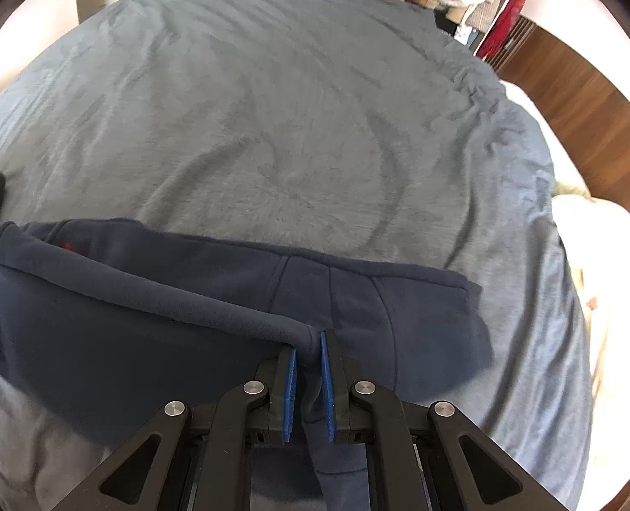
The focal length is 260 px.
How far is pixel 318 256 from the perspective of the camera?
206 mm

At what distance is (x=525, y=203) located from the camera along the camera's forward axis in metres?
0.323

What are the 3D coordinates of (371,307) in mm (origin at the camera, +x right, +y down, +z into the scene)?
(42, 39, 189)

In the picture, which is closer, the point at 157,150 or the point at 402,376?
the point at 402,376

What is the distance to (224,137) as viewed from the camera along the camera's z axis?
244 millimetres

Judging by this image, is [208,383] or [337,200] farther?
[337,200]

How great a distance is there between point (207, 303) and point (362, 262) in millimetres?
129

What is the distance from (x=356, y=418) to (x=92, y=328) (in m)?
0.155

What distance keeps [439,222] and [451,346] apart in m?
0.131

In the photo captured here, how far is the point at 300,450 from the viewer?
0.392 feet

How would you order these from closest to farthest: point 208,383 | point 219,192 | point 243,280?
point 208,383, point 243,280, point 219,192

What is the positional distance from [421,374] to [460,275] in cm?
10.3

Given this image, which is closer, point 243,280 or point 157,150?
point 243,280

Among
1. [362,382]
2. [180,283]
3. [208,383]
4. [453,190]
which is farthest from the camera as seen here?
[453,190]

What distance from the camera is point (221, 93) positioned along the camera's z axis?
0.273 m

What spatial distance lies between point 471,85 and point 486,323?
0.575 metres

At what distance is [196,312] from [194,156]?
171mm

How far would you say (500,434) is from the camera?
0.577 feet

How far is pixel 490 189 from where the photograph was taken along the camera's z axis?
308 mm

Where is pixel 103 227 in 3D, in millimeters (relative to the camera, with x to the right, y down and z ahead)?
(-155, -23, 146)

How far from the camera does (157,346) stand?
0.405 ft

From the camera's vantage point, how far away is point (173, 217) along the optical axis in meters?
0.198

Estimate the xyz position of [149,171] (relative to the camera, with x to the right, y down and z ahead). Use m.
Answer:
(-0.159, -0.084, 0.208)
